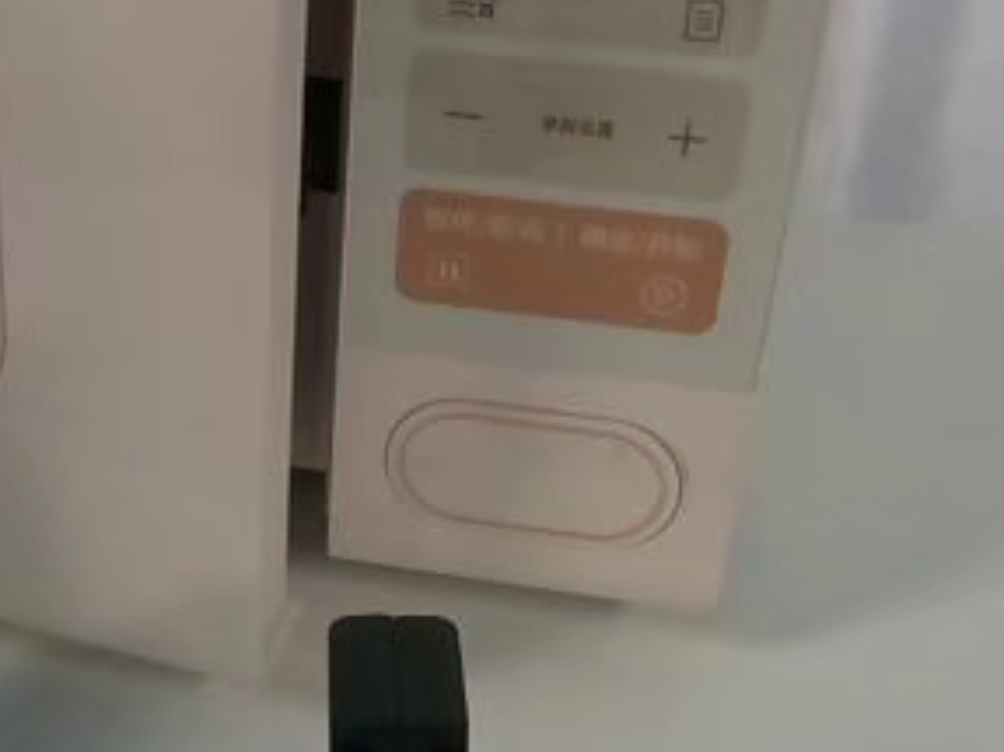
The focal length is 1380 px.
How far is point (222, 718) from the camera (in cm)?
26.2
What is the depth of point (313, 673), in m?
0.274
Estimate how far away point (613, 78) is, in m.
0.234
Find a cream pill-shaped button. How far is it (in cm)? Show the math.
Position in the image: (470, 463)
Edge pixels: (391, 452), (679, 492)
Size in the image = √((679 - 391)² + (492 - 452)²) = 291 px
True size ≈ 5.6 cm
Depth = focal length · true size / size in the image = 1380 · 5.6 / 291 = 26.6 cm
